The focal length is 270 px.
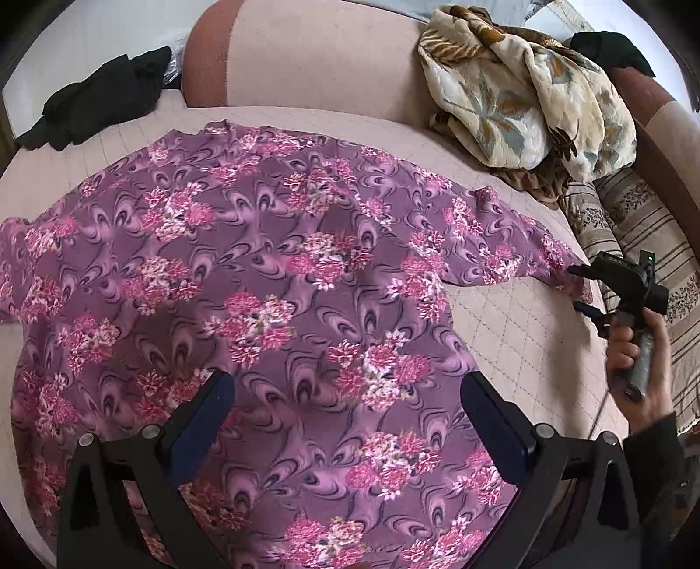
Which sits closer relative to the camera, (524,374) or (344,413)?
(344,413)

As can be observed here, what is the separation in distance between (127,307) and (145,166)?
166mm

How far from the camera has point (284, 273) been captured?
0.682ft

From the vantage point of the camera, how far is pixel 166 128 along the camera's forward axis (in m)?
0.271

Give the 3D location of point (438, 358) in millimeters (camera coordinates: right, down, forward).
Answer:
(70, 50, 194)

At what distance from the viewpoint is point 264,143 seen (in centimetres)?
26.4

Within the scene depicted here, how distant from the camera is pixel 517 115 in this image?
298 mm

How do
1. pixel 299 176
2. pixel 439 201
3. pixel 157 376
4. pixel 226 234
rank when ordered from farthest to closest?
pixel 439 201 > pixel 299 176 > pixel 226 234 > pixel 157 376

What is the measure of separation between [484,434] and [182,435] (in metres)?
0.104

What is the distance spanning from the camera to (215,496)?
116mm

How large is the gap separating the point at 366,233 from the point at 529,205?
369 millimetres

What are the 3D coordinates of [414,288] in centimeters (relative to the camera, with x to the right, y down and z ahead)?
(5.3, -0.3, 20.5)

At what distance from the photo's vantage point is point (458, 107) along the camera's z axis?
32.2cm

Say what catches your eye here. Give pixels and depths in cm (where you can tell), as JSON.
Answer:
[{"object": "pale quilted seat", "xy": [516, 333], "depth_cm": 24.7}, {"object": "pink backrest", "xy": [306, 57]}, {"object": "crumpled beige floral blanket", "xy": [525, 96], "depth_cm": 27.3}, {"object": "striped cushion", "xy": [648, 245]}]

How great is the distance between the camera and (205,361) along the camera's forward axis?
0.163m

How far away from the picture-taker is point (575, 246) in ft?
1.244

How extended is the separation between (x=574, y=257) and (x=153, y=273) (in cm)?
55.4

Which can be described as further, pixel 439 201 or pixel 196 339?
pixel 439 201
